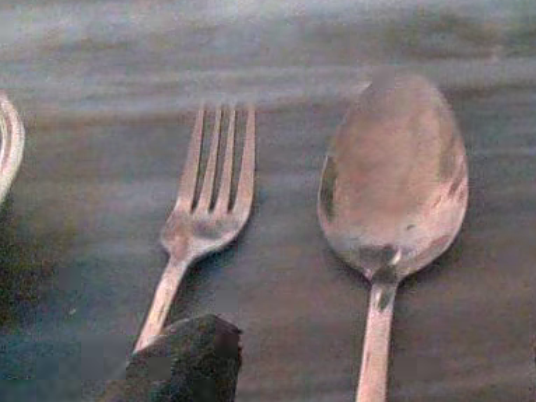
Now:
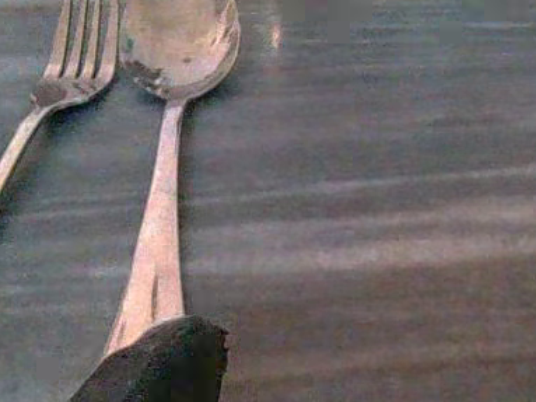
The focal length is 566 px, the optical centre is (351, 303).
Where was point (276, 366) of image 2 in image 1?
out of view
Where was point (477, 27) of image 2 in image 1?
out of view
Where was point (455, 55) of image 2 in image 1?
out of view
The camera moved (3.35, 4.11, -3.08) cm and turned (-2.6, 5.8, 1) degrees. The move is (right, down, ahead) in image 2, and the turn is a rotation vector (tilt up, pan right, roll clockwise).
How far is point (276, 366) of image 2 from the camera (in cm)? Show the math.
Same point in image 1: out of view, so can't triangulate
Estimated depth: about 11.6 cm
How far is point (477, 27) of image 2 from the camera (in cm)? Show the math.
Same point in image 1: out of view, so can't triangulate
Estimated depth: about 21.4 cm
